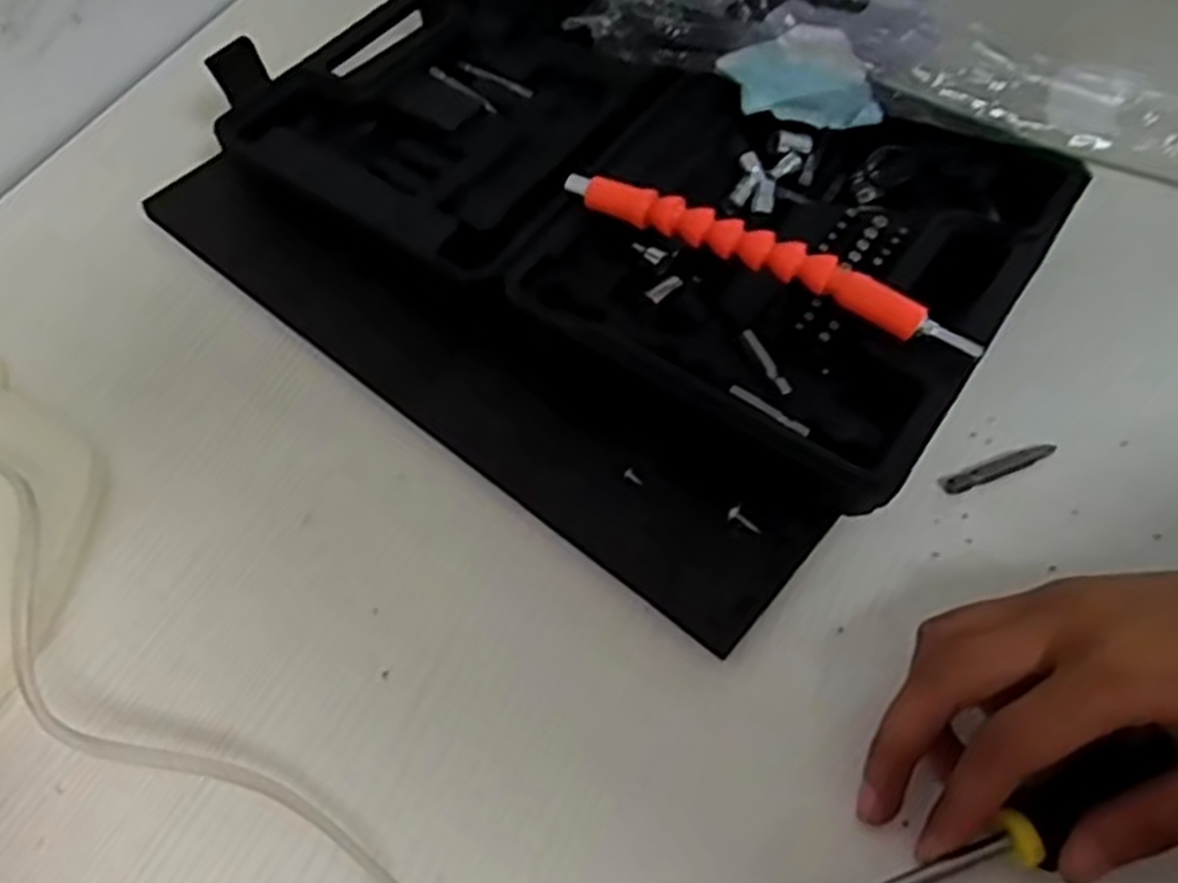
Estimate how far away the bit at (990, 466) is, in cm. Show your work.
Edge pixels: (941, 489), (1054, 445)
Physical size ≈ 4.7 cm
Size in the image = √((1054 − 941)² + (489 − 445)²) = 121 px
Focal length ≈ 930 px
Depth = focal length × physical size ÷ size in the image = 930 × 4.7 ÷ 121 = 36.1 cm
